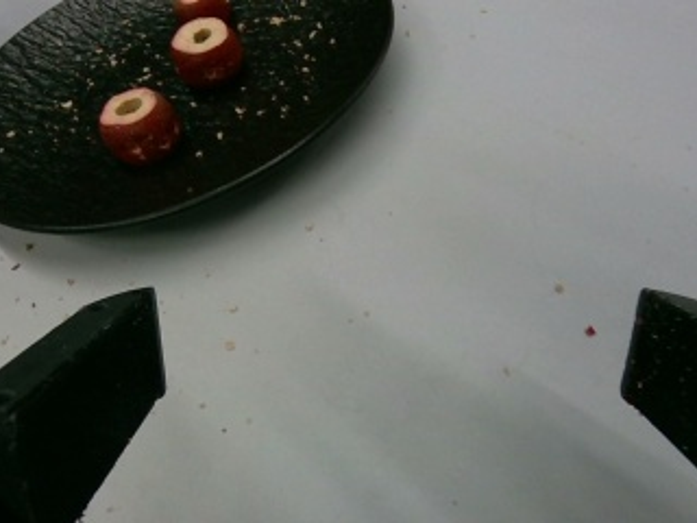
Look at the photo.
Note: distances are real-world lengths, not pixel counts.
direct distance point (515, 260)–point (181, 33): 17.3 centimeters
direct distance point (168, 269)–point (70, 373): 11.4 centimeters
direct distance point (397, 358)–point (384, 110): 11.2 centimeters
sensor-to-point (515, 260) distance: 15.0 centimeters
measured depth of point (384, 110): 20.2 centimeters
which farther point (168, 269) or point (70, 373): point (168, 269)
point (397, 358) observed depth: 13.9 centimeters
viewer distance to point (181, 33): 20.9 centimeters
